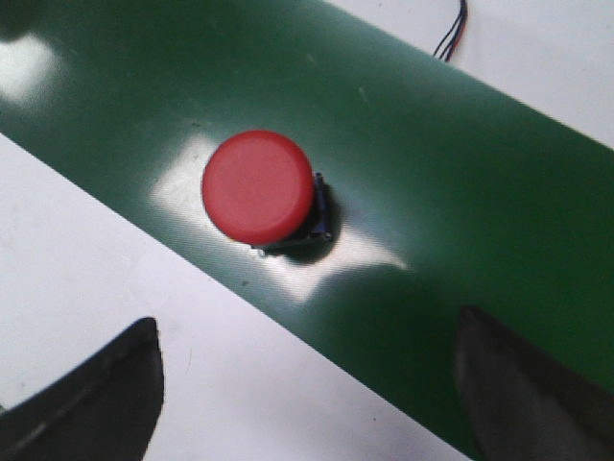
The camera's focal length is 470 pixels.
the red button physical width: 3.5 cm
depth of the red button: 14.7 cm
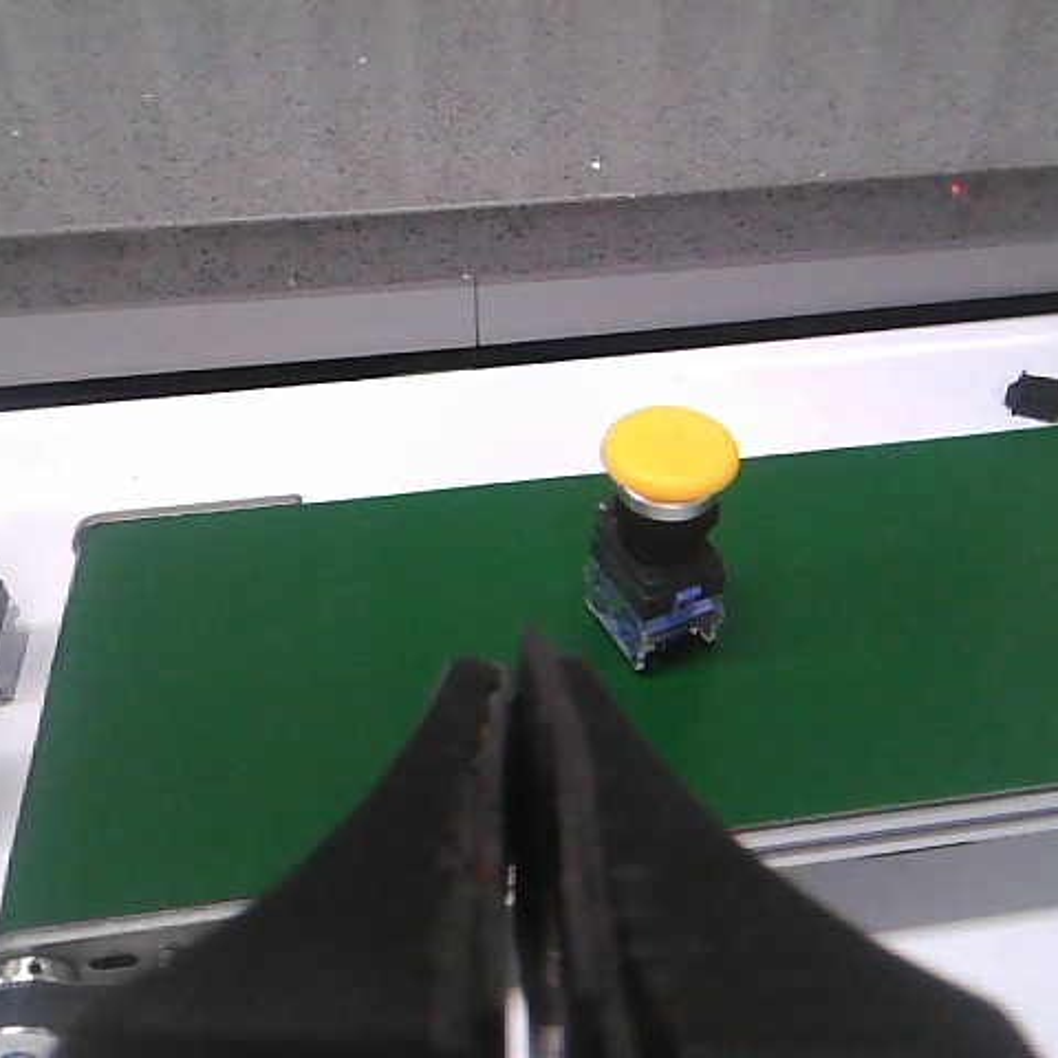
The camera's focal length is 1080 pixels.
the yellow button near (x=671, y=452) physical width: 3.8 cm
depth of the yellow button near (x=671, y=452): 30.5 cm
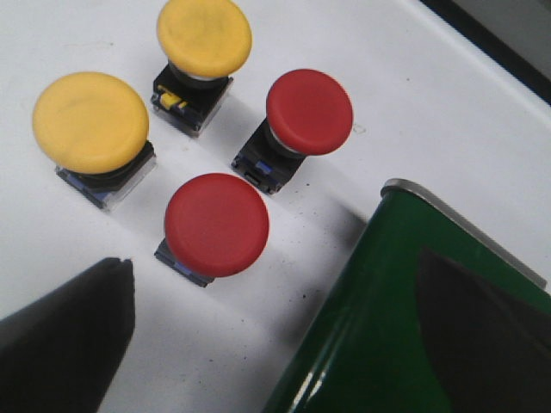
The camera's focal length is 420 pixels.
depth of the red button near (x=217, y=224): 15.4 cm
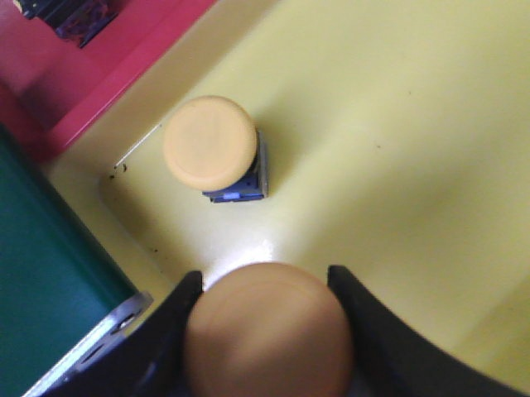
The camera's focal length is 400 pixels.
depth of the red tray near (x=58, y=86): 25.2 cm
